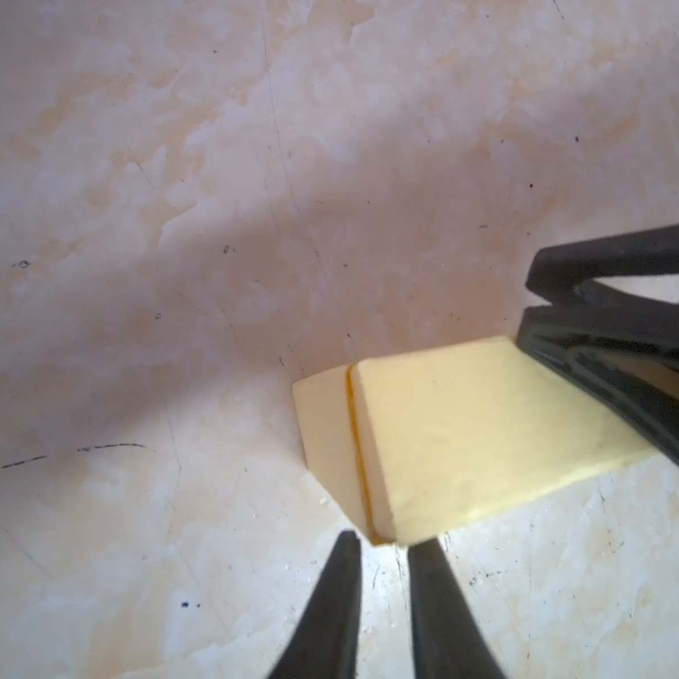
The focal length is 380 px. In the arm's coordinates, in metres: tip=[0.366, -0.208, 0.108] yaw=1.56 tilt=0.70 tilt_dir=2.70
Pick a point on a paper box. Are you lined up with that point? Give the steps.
Paper box: at (469, 434)
Where the gripper would land if it went straight down: (313, 480)
Error right in the image ≈ 0.020 m
Error up in the image ≈ 0.027 m
Image right, in the arm's axes = (cos(yaw), sin(yaw)) = (cos(1.56), sin(1.56)) = (0.011, 1.000)
Image up, in the arm's axes = (-sin(yaw), cos(yaw)) = (-1.000, 0.011)
Move = error right * image right + error up * image up = 0.020 * (0.011, 1.000) + 0.027 * (-1.000, 0.011) = (-0.027, 0.020) m
Goal = tip + move = (0.366, -0.208) + (-0.027, 0.020) = (0.339, -0.188) m
Length of the move = sqrt((-0.027)^2 + 0.020^2) = 0.034 m
Lined up (within 0.02 m)? 0.034 >= 0.02, so no
